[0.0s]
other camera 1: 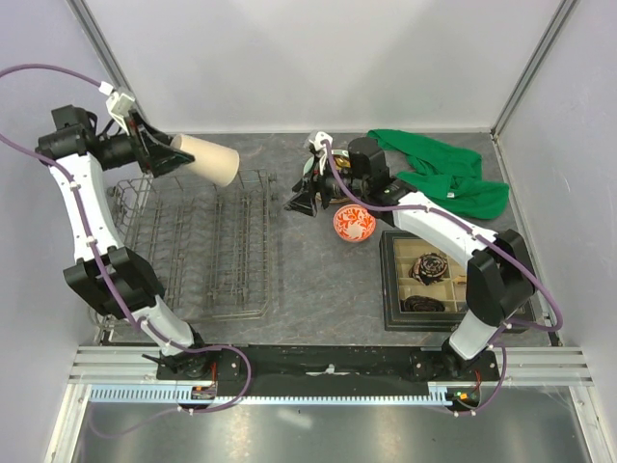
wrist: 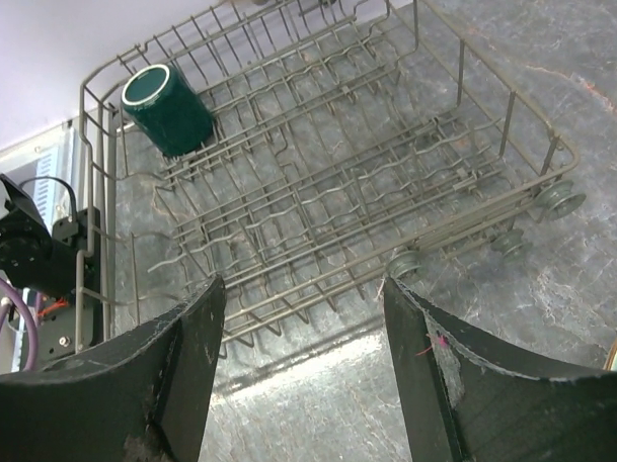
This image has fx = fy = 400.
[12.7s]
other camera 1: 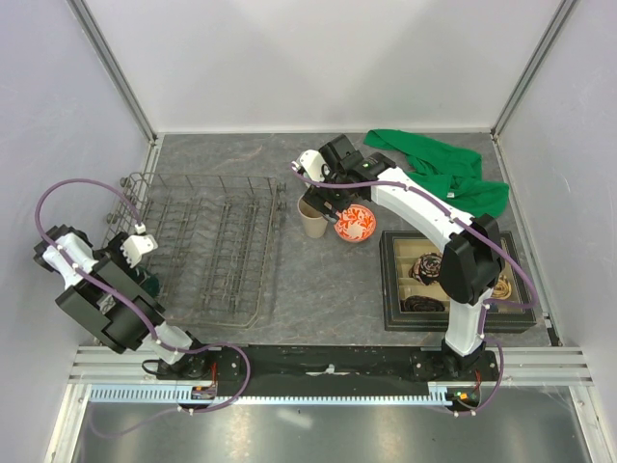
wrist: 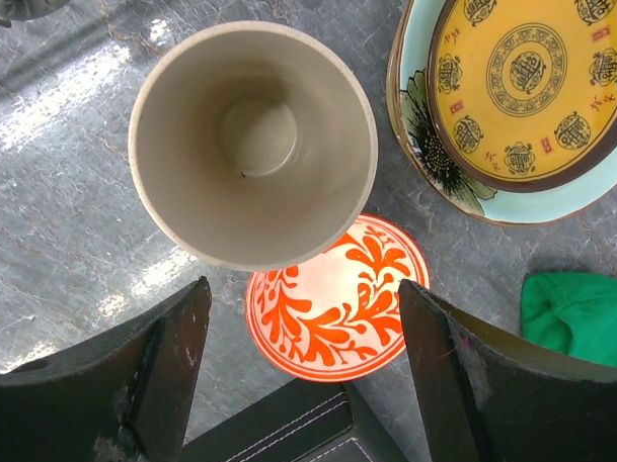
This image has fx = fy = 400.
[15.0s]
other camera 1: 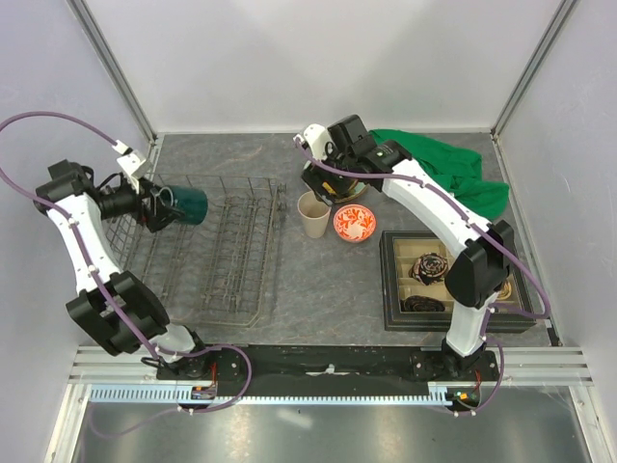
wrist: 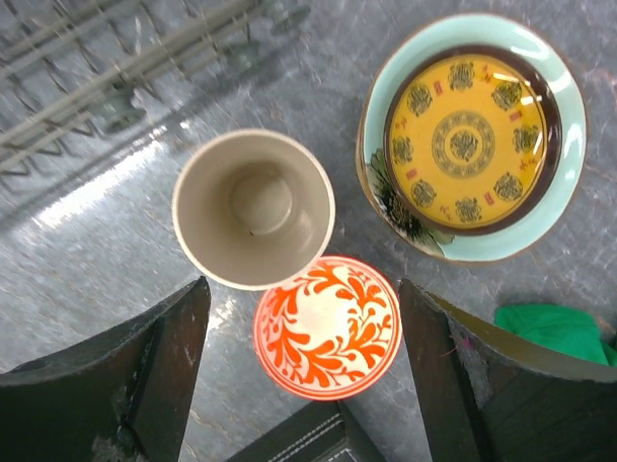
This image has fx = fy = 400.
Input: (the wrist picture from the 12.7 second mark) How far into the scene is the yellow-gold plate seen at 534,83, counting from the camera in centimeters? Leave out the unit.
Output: 25.2
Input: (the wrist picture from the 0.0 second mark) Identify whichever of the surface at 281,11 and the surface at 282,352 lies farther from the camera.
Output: surface at 281,11
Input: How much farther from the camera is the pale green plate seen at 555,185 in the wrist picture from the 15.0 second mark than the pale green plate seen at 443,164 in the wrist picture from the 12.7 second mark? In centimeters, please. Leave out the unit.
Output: 7.6
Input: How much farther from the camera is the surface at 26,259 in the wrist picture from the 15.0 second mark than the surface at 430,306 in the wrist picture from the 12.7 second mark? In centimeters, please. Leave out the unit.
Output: 21.2
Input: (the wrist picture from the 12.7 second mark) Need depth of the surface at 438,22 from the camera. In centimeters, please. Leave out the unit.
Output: 22.4
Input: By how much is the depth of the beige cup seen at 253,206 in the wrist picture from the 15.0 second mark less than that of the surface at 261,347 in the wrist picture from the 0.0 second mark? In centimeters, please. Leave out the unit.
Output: 5.3
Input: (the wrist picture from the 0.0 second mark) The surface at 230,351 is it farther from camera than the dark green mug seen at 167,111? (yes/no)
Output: No.
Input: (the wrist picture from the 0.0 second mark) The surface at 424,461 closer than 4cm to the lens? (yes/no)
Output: No.
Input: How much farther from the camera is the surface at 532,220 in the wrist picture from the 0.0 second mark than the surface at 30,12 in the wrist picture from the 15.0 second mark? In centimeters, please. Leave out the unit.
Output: 7.1
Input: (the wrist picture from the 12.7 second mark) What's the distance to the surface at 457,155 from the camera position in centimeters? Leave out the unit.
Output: 24.5
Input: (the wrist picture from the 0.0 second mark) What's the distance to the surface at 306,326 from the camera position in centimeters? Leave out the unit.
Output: 38.9
